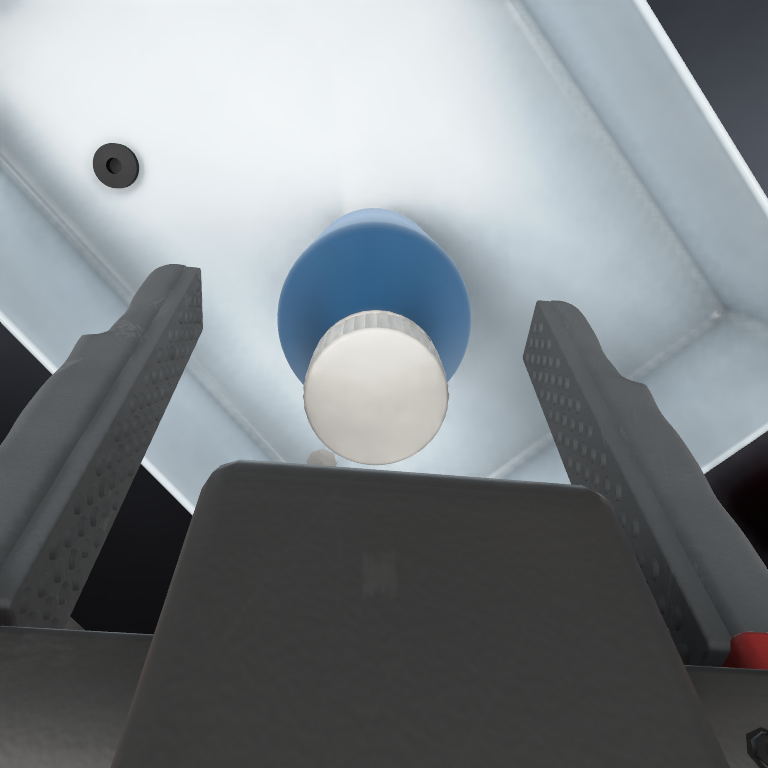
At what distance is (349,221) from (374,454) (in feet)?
0.409

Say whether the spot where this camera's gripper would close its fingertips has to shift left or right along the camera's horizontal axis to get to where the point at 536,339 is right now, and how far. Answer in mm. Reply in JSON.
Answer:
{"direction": "right", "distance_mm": 40}

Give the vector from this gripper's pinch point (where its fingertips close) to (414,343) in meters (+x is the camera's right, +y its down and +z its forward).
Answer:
(0.011, 0.008, -0.015)

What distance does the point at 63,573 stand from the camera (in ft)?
0.290

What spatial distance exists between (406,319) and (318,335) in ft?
0.119

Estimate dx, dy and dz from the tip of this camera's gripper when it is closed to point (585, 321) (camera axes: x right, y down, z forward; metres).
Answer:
(0.051, 0.003, -0.010)

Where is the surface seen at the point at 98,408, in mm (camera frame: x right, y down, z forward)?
(-45, 4, 108)

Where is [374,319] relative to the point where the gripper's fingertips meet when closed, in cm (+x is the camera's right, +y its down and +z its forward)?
(0.2, 0.2, -0.5)

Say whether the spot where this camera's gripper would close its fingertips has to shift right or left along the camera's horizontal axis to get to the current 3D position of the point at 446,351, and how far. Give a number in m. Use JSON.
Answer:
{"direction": "right", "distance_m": 0.023}

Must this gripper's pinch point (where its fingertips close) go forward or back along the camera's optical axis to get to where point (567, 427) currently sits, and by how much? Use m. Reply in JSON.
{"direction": "back", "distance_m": 0.033}

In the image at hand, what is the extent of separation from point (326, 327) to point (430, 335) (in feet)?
0.099

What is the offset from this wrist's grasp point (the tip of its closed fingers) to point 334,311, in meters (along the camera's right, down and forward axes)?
(-0.010, -0.004, 0.028)

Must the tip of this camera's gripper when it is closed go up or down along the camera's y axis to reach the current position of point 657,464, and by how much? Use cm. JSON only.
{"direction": "down", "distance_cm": 3.0}

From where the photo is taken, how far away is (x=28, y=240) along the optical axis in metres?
0.320

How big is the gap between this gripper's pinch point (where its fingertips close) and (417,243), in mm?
66

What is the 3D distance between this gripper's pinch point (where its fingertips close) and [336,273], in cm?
4.6

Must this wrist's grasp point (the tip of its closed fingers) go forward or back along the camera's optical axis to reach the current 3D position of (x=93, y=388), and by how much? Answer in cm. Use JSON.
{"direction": "back", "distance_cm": 5.7}

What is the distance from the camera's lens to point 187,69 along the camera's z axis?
337 millimetres

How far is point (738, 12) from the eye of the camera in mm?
338

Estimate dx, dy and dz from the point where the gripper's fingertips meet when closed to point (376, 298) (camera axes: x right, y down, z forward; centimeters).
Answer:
(0.2, -0.7, 2.5)
